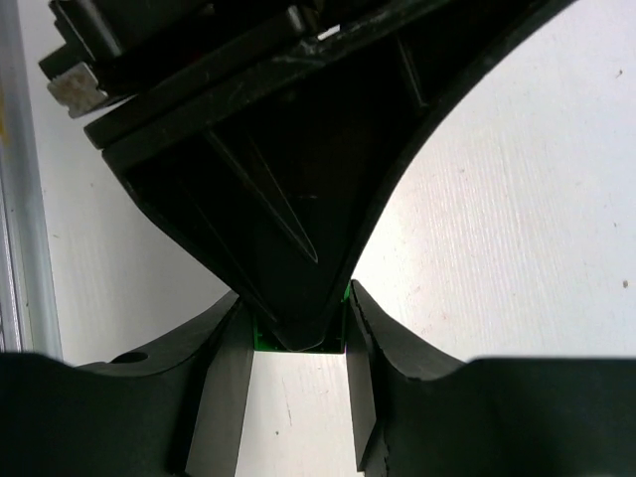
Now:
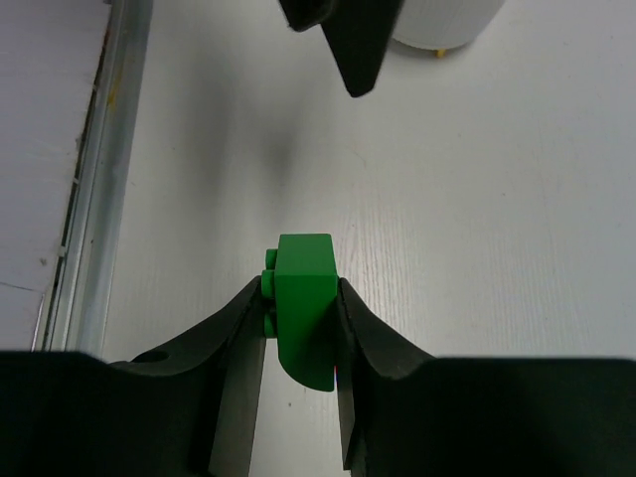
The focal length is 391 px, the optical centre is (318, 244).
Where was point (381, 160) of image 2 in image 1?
hidden
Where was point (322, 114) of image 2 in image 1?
hidden
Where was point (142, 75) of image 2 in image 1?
[30, 92]
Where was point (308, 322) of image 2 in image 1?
moved
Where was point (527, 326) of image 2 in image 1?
[496, 305]
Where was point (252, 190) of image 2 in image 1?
hidden
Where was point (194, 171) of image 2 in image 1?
[123, 204]
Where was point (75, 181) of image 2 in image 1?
out of view
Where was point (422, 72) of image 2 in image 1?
hidden
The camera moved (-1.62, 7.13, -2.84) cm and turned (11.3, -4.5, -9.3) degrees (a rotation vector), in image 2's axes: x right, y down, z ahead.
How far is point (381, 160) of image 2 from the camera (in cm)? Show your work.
In image 1: hidden, so can't triangulate
Estimated depth ≈ 36.0 cm
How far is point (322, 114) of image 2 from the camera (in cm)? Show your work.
In image 1: hidden, so can't triangulate
Estimated depth ≈ 36.6 cm
